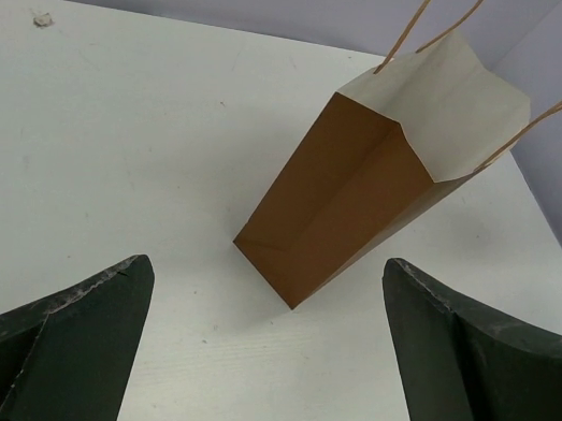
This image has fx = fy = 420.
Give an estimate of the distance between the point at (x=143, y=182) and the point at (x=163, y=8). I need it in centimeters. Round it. About 32 centimeters
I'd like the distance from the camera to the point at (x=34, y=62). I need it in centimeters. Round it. About 55 centimeters
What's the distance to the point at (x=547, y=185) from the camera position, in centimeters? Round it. About 82 centimeters
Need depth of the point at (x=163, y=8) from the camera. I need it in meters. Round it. About 0.67 meters
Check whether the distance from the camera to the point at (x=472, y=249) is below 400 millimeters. No
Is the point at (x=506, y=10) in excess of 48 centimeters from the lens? Yes
